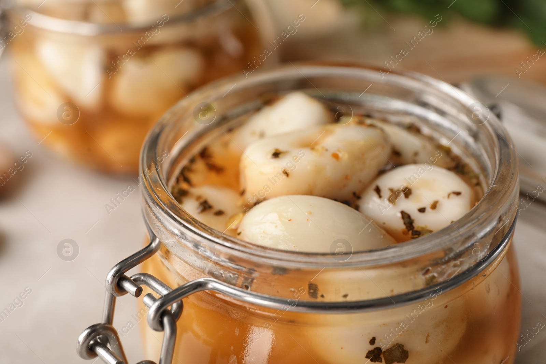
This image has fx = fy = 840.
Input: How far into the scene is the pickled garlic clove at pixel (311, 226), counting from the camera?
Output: 14.6 centimetres
